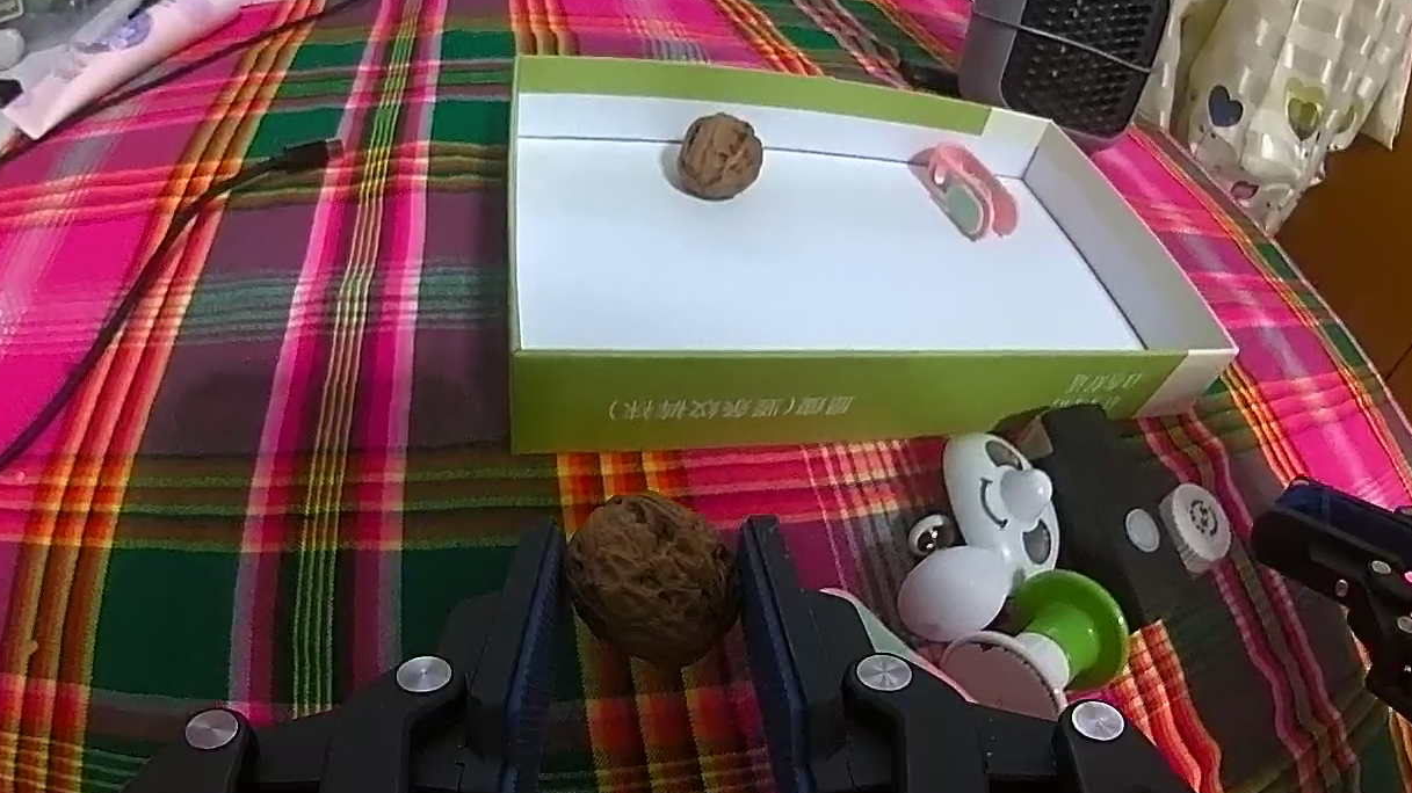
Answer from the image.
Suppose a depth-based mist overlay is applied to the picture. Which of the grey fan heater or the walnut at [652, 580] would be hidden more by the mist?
The grey fan heater
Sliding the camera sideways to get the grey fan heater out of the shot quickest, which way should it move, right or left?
Left
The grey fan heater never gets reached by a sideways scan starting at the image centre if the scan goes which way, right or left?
Left
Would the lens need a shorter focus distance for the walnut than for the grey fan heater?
Yes
